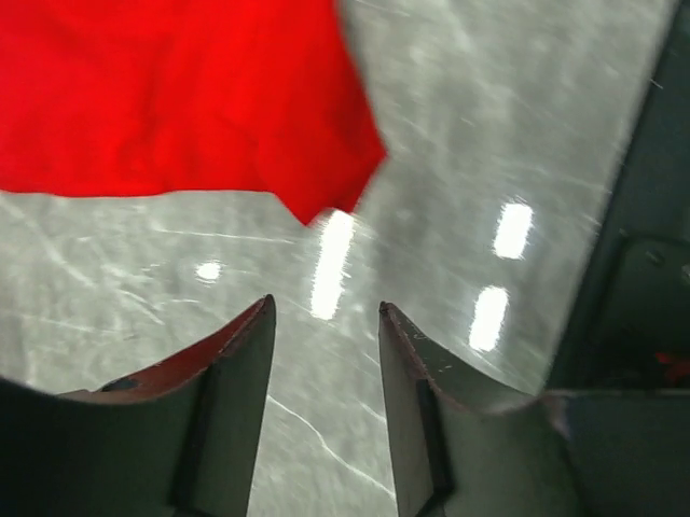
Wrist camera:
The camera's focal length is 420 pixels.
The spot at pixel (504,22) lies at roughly 0.22 m from the camera.
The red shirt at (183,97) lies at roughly 0.26 m from the camera.
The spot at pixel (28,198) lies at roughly 0.30 m from the camera.
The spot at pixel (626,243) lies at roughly 0.22 m from the camera.
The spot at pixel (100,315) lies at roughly 0.30 m from the camera.
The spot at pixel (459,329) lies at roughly 0.25 m from the camera.
